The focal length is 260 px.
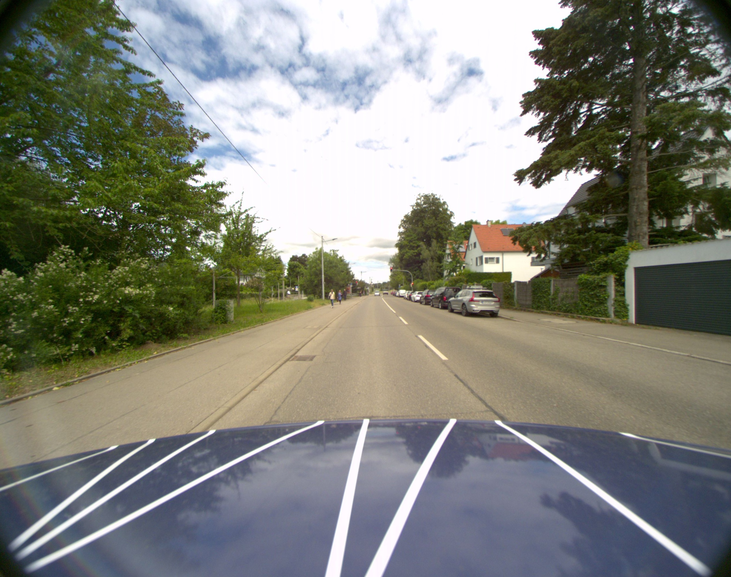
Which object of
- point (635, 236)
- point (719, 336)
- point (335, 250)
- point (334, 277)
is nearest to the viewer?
point (719, 336)

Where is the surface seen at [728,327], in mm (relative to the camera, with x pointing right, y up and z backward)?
(11052, -1114, -7841)

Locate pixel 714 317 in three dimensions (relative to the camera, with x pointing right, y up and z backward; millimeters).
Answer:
(11042, -840, -8161)

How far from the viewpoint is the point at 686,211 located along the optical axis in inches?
539

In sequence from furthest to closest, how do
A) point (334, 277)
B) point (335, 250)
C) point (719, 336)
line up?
1. point (335, 250)
2. point (334, 277)
3. point (719, 336)

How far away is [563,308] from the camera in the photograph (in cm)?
1369

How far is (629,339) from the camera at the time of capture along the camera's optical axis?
342 inches

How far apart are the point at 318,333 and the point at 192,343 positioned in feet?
13.4

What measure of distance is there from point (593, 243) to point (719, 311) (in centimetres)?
712

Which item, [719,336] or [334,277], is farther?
[334,277]

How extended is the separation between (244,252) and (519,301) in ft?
63.5

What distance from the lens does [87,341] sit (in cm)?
568

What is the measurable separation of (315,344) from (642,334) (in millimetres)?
11758

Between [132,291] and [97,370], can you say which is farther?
[132,291]

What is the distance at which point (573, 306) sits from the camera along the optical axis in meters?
12.9

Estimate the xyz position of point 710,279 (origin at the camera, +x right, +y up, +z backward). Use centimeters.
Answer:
(1102, 38, -824)

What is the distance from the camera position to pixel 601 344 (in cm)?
829

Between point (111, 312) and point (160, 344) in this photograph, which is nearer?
point (111, 312)

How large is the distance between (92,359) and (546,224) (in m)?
23.3

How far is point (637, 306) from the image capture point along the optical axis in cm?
1039

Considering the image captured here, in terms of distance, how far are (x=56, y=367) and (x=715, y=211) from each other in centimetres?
2466

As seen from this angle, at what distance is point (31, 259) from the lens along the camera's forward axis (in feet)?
27.1

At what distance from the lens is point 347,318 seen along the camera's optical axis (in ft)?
50.1
